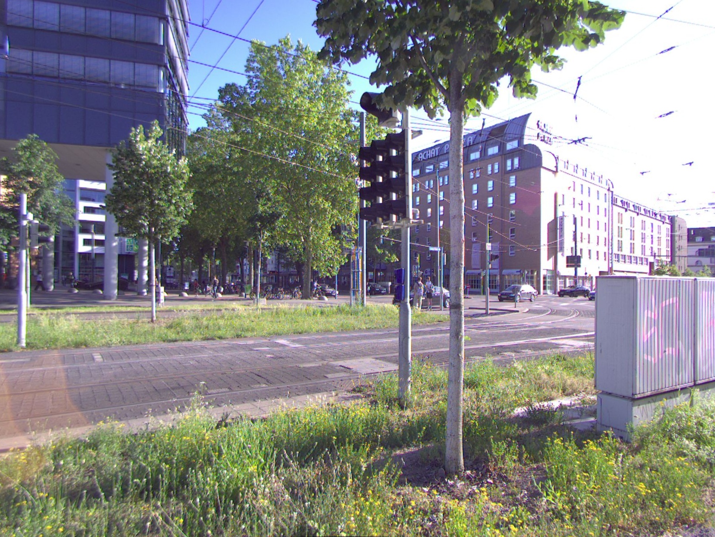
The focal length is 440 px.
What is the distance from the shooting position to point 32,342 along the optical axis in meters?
10.1

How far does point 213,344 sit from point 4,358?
399 cm

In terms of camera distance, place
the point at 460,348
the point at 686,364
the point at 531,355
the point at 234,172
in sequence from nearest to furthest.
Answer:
the point at 686,364 → the point at 531,355 → the point at 460,348 → the point at 234,172

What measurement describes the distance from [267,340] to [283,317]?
5227 mm

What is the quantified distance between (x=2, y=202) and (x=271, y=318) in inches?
600

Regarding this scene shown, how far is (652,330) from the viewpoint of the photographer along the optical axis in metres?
4.27

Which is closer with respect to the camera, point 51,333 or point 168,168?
point 51,333

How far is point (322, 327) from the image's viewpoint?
14.4 m

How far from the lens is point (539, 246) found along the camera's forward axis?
6956cm

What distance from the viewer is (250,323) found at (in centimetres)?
1430

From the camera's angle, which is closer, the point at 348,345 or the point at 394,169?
the point at 394,169

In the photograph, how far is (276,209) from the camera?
89.3ft

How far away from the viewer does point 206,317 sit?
14067mm

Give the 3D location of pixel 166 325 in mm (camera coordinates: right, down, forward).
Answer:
(-5853, 1682, 13383)

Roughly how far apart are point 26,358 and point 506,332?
12.3m

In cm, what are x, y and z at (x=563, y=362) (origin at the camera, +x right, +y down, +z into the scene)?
(393, 171, 848)

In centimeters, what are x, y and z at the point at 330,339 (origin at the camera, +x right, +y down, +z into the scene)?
(-73, 182, 1173)

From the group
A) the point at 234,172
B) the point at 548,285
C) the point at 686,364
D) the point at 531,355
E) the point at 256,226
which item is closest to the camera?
the point at 686,364

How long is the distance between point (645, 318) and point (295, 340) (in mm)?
8426

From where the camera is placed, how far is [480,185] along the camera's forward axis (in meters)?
78.3

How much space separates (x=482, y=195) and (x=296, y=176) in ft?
173

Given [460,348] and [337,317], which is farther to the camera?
[337,317]

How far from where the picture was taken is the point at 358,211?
6126 millimetres
